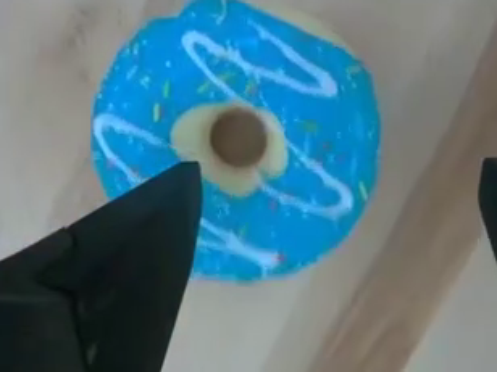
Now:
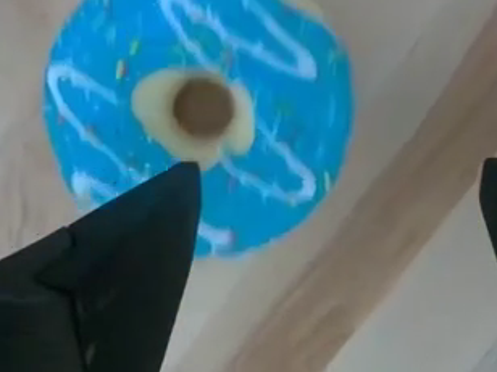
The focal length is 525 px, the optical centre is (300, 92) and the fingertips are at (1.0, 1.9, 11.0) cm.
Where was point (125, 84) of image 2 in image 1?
[163, 125]
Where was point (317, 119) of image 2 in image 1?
[345, 134]
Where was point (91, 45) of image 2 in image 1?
[128, 94]
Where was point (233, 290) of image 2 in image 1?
[292, 310]
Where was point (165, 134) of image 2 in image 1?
[205, 166]
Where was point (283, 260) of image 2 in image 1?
[335, 277]
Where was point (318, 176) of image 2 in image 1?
[354, 188]
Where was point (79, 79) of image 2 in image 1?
[121, 126]
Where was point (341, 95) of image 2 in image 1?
[366, 107]
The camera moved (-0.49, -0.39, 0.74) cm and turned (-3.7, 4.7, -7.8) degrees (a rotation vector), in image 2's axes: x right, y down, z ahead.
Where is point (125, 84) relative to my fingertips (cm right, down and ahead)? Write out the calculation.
Match in image 1: (163, 125)
Lens distortion: small
Without the rotation = (163, 125) rotated by (3.7, -4.7, 7.8) degrees = (115, 69)
Disparity in y = 69 − 84 = -15 px
Pixels from centre = 69 − 92 = -23 px
Depth = (focal length × move down − pixels from centre × move ahead) / disparity = (525 × (-0.39) − (-23) × 0.74) / (-15) = (-204.75 − (-17.02)) / (-15) = -187.73 / (-15) = 12.5 cm
Right of the camera = (x − centre x) × depth / focal length = (125 − 300) × 12.5 / 525 = -4.2 cm
Down from the camera = (y − centre y) × depth / focal length = (84 − 92) × 12.5 / 525 = -0.2 cm
Offset = (right, down, depth) − fingertips = (-4.2, -0.2, 12.5) − (1.0, 1.9, 11.0) = (-5.2, -2.1, 1.5) cm
Between the fingers? no
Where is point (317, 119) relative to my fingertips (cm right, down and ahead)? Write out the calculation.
Match in image 1: (345, 134)
Lens distortion: small
Without the rotation = (345, 134) rotated by (3.7, -4.7, 7.8) degrees = (298, 103)
Disparity in x = 298 − 317 = -19 px
Pixels from centre = 298 − 300 = -2 px
Depth = (focal length × move right − pixels from centre × move ahead) / disparity = (525 × (-0.49) − (-2) × 0.74) / (-19) = (-257.25 − (-1.48)) / (-19) = -255.77 / (-19) = 13.5 cm
Right of the camera = (x − centre x) × depth / focal length = (317 − 300) × 13.5 / 525 = 0.4 cm
Down from the camera = (y − centre y) × depth / focal length = (119 − 92) × 13.5 / 525 = 0.7 cm
Offset = (right, down, depth) − fingertips = (0.4, 0.7, 13.5) − (1.0, 1.9, 11.0) = (-0.6, -1.2, 2.5) cm
Between the fingers? no
